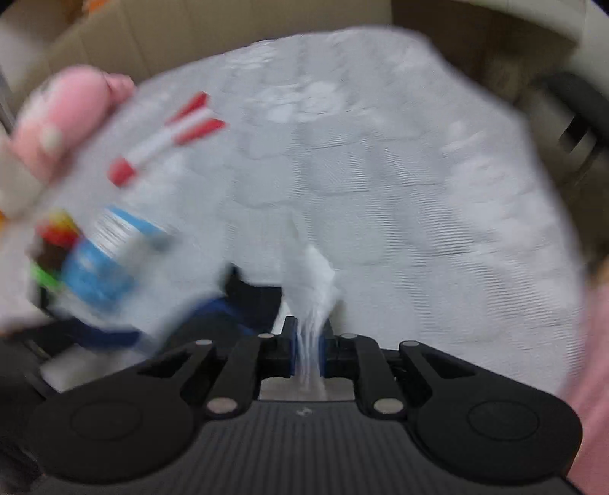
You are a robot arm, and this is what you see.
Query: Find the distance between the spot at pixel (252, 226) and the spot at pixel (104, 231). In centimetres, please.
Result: 14.6 centimetres
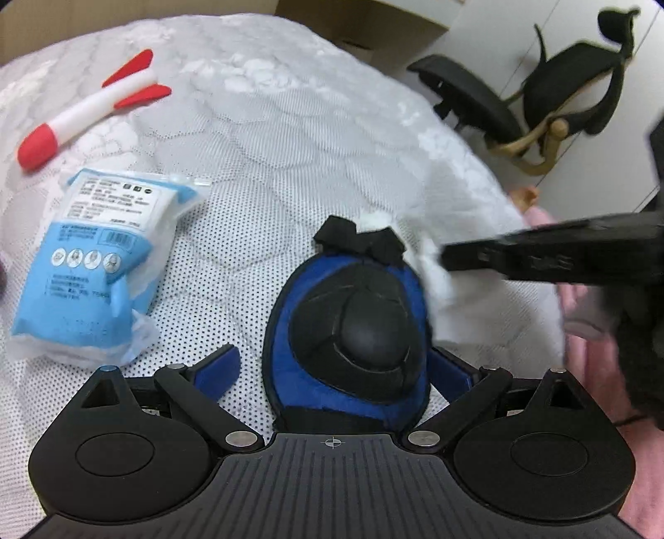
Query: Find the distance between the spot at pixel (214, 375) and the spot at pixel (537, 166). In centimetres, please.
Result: 99.3 centimetres
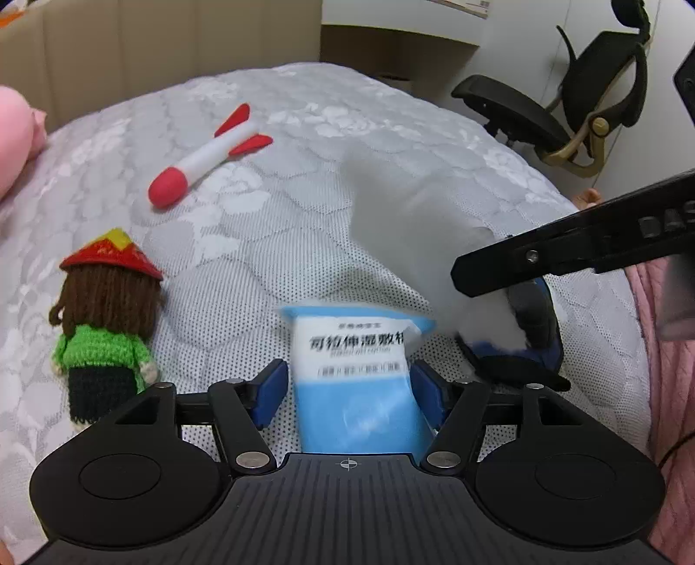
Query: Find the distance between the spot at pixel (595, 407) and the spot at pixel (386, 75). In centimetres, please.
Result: 181.8 centimetres
